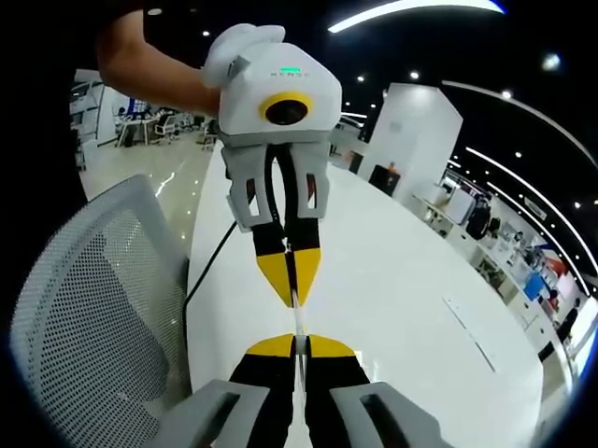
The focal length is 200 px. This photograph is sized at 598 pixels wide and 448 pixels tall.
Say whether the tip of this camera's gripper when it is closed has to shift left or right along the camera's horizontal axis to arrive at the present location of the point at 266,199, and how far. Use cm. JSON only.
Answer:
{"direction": "left", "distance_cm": 3.6}

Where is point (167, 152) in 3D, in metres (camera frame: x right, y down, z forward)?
(-2.813, -1.801, 3.212)

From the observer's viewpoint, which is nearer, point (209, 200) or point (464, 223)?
point (209, 200)

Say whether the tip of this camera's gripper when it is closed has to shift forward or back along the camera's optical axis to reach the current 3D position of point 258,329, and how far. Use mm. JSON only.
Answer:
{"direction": "forward", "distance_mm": 108}

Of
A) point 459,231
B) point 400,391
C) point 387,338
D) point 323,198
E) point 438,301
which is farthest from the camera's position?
point 459,231

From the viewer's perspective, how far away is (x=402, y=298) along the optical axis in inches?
15.06

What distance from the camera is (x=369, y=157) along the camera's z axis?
277.4 cm

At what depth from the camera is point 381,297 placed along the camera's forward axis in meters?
0.366

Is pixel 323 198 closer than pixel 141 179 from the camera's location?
Yes

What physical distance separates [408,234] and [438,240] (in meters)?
0.317

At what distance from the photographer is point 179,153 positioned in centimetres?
330.8

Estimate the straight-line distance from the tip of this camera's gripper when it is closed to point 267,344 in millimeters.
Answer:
49

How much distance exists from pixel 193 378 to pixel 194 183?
2808 millimetres

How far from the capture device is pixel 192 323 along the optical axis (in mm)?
208

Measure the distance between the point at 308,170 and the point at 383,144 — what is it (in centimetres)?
299.9

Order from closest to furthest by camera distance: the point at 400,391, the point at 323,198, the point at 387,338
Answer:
the point at 323,198
the point at 400,391
the point at 387,338

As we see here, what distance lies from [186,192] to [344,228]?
2.302 metres

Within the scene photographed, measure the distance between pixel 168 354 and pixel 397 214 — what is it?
111.0 cm

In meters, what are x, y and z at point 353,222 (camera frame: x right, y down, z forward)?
(0.182, -0.049, 0.651)

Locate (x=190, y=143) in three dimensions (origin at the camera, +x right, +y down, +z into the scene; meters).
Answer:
(-2.768, -2.369, 3.991)

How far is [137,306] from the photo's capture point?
0.520ft

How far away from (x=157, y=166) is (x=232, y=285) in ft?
11.419

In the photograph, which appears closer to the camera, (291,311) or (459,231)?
(291,311)

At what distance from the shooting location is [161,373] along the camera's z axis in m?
0.132

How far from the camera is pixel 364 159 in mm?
2860

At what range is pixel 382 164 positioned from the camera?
2554mm

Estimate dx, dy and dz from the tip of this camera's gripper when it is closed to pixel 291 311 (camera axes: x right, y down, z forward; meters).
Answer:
(-0.023, 0.055, 0.152)
